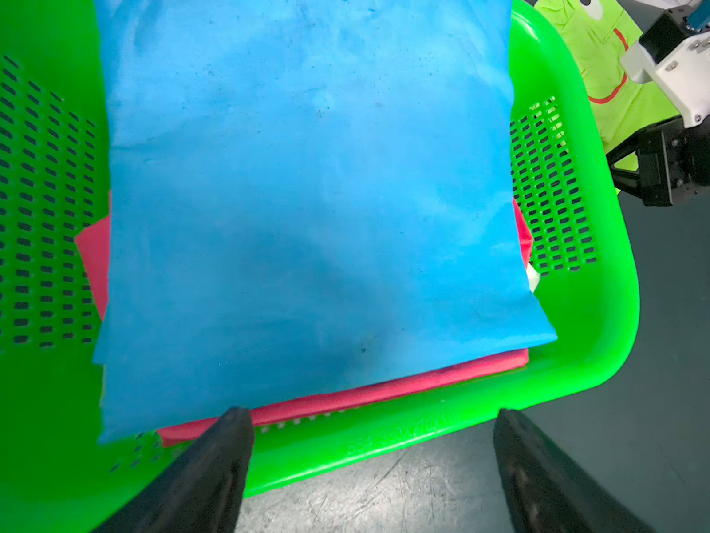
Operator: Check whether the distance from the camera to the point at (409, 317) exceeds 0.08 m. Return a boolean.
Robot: true
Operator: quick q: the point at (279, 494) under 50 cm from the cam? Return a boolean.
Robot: true
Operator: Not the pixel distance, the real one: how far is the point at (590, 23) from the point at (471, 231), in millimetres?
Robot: about 431 mm
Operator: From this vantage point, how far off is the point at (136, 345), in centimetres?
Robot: about 12.8 cm
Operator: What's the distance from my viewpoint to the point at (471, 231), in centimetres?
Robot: about 16.6 cm
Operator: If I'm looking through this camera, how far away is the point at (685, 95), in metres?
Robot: about 0.211 m
